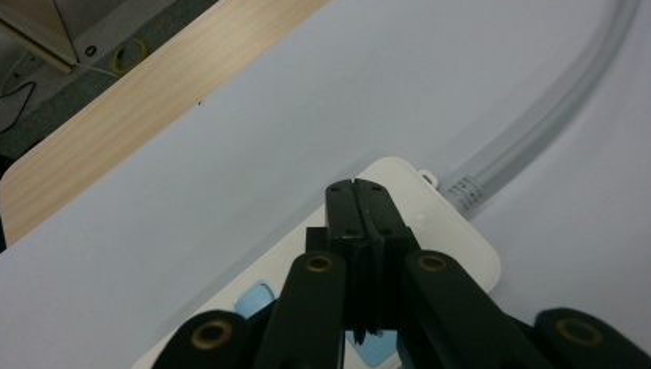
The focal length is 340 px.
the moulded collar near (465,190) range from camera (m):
0.151
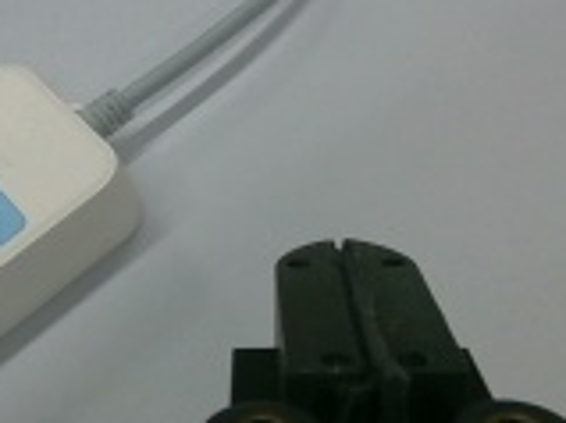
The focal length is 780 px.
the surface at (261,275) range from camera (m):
0.235
